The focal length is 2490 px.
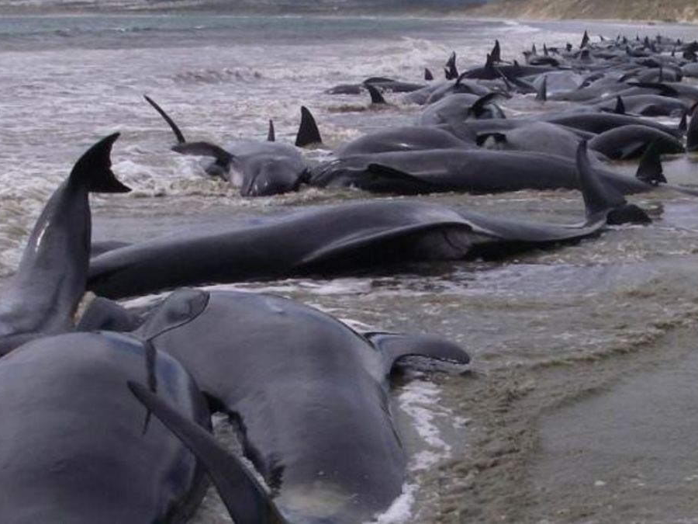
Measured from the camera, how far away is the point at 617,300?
1041 centimetres

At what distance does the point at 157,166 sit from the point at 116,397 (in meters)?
15.4

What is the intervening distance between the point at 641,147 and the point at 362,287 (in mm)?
10604

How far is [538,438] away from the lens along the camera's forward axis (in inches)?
278

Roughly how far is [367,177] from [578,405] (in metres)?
9.29

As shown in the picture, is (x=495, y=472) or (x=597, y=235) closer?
(x=495, y=472)

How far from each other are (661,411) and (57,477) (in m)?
2.85

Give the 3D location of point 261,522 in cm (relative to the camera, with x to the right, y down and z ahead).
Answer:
(-15, 46, 442)

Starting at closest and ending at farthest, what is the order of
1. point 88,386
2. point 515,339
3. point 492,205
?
1. point 88,386
2. point 515,339
3. point 492,205

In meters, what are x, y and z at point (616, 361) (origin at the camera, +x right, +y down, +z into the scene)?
(0.92, 0.34, 8.57)

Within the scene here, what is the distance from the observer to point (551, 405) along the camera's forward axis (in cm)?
764

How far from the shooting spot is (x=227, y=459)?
429 centimetres

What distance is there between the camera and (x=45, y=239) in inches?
374

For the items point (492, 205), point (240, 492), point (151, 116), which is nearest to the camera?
point (240, 492)

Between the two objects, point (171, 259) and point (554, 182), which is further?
point (554, 182)

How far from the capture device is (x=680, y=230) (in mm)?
13805

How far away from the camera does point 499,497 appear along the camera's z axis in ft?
20.4

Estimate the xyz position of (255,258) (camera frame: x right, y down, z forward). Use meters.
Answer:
(-0.41, -0.01, 10.99)

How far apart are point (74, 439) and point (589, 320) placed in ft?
15.3

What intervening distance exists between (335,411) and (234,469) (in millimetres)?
2035

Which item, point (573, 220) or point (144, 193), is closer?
point (573, 220)

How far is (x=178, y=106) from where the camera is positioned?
3543 cm

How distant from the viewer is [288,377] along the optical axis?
685 centimetres
